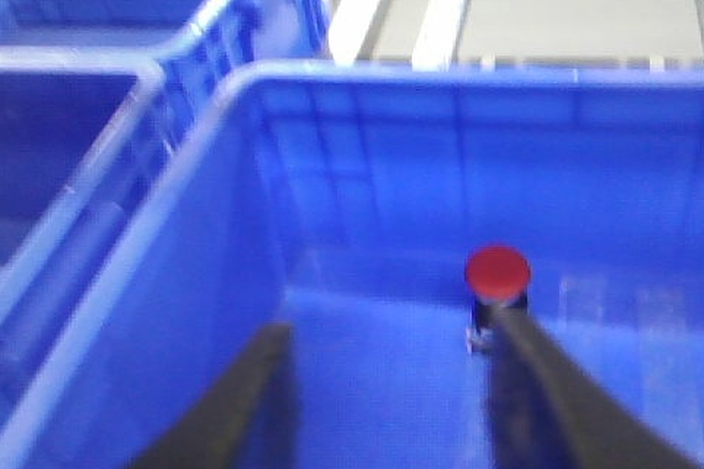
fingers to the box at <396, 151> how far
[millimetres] about 356 millimetres
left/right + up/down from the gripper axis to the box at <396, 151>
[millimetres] right 7 millimetres, down 81 millimetres
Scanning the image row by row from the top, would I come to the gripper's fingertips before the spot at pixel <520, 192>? no
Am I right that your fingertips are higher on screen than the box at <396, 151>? no
